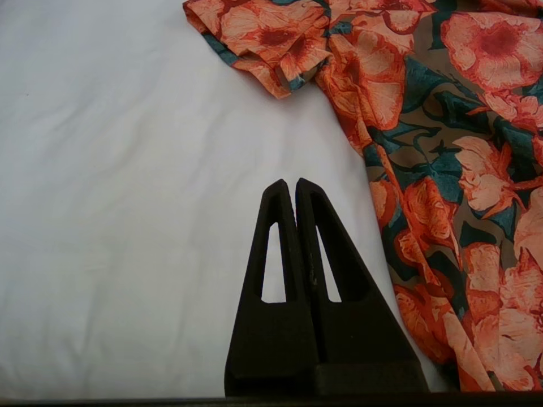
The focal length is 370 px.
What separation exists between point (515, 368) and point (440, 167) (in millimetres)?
149

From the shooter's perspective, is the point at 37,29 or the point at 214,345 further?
the point at 37,29

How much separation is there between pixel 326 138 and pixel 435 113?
0.313ft

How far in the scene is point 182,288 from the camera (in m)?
0.267

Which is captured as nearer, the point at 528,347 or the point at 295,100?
the point at 528,347

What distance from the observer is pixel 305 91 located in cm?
33.5

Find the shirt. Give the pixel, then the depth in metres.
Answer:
(491, 169), 0.297 metres

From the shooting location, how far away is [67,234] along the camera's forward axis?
28.3 centimetres

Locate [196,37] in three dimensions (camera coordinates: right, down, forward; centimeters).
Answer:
(-7.5, -16.7, 36.7)

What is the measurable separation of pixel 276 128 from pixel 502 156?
184 mm

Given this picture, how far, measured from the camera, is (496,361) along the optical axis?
229mm

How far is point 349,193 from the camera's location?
0.956ft

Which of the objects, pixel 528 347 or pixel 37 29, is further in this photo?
pixel 37 29

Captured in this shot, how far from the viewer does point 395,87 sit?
332 mm

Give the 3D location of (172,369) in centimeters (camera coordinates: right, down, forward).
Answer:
(-6.7, 11.3, 24.5)

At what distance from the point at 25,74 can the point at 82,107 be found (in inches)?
2.92

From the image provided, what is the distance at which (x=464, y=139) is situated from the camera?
1.005 ft

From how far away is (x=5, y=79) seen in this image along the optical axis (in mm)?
340
